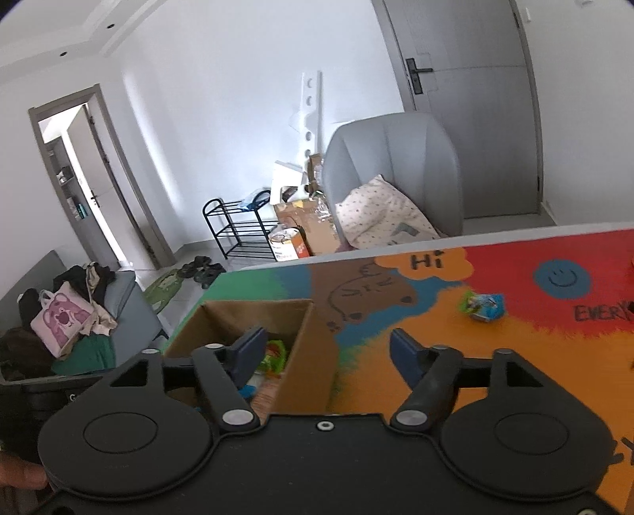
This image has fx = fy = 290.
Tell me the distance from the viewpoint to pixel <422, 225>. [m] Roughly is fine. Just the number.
0.93
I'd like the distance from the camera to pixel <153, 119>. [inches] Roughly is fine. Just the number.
83
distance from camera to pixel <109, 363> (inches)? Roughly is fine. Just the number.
47
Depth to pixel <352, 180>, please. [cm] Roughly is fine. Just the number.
101
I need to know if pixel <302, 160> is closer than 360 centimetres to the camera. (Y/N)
Y
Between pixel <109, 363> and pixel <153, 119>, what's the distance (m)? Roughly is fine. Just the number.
2.08
